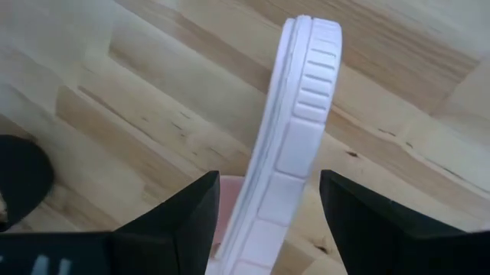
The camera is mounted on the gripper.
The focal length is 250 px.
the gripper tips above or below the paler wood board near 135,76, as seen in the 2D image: below
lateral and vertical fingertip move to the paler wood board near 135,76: left: 10.9 centimeters / up: 3.1 centimeters
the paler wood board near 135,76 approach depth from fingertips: 12.1 centimeters
